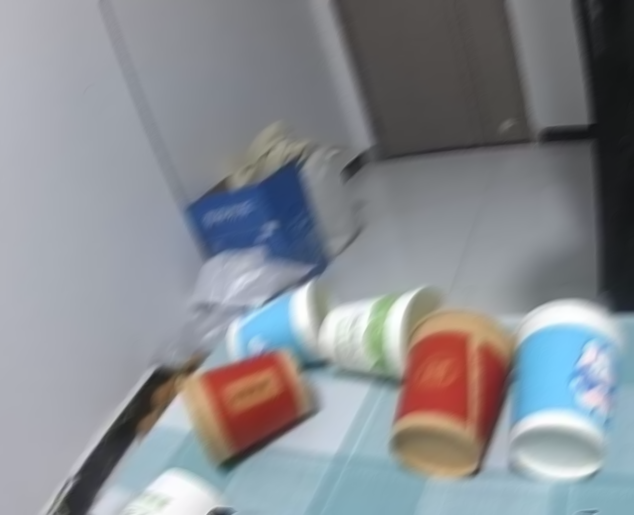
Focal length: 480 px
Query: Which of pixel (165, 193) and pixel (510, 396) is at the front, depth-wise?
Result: Pixel (510, 396)
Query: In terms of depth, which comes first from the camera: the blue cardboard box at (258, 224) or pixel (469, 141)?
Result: The blue cardboard box at (258, 224)
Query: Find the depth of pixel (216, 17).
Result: 174 cm
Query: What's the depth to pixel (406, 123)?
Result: 264 cm
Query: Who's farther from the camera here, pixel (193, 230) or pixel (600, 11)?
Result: Pixel (193, 230)
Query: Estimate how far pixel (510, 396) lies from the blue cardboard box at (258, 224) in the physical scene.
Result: 120 cm
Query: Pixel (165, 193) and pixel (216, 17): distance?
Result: 80 cm
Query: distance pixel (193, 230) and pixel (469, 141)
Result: 165 cm
